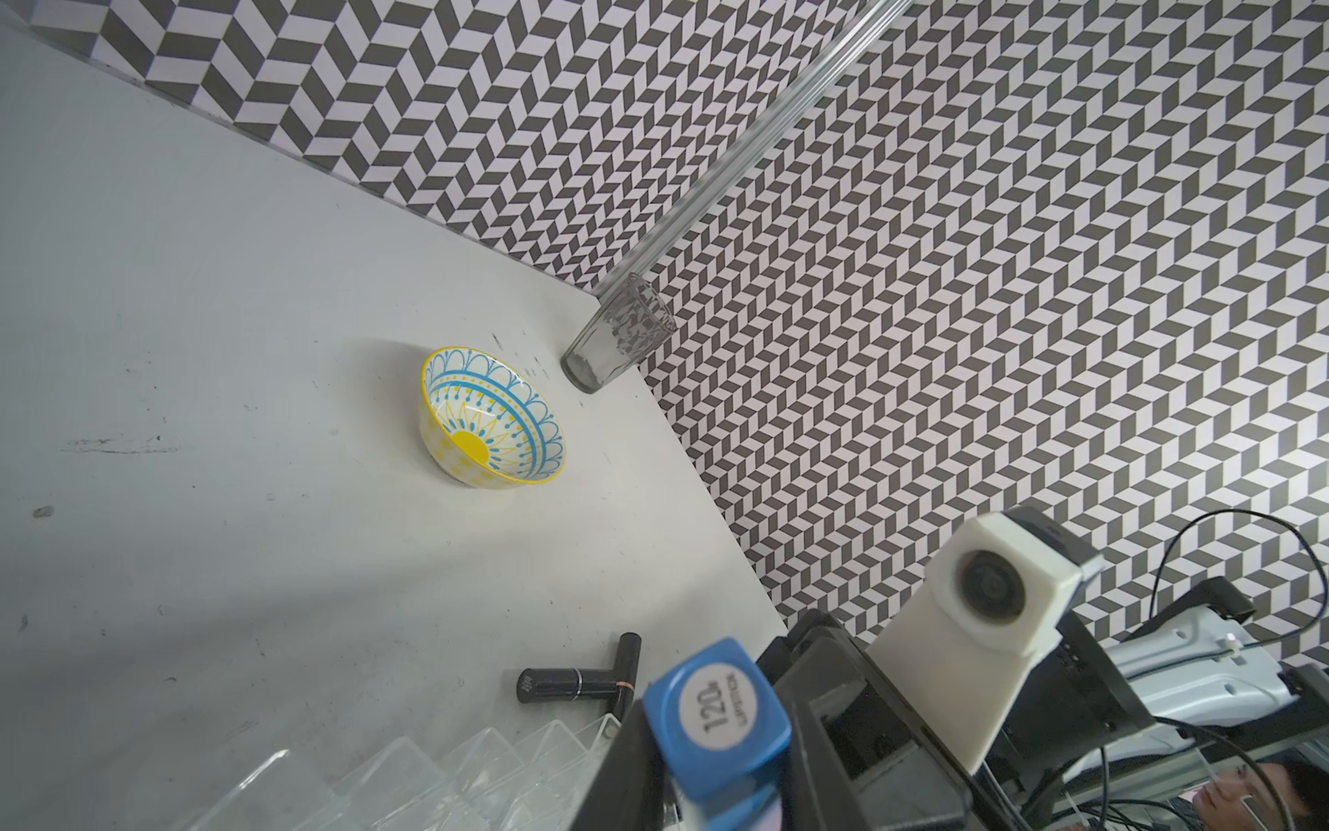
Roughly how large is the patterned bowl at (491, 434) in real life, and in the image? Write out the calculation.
True size ≈ 11.7 cm
Edge pixels: (419, 417), (555, 417)
Apparent size = 555 - 419 = 136 px
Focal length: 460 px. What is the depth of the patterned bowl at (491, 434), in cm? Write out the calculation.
Depth = focal length × true size / apparent size = 460 × 11.7 / 136 = 39.6 cm
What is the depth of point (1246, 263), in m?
0.541
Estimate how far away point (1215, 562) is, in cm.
56.8
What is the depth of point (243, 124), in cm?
38.8
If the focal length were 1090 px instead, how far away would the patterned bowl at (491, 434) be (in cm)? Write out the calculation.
Depth = focal length × true size / apparent size = 1090 × 11.7 / 136 = 93.8 cm
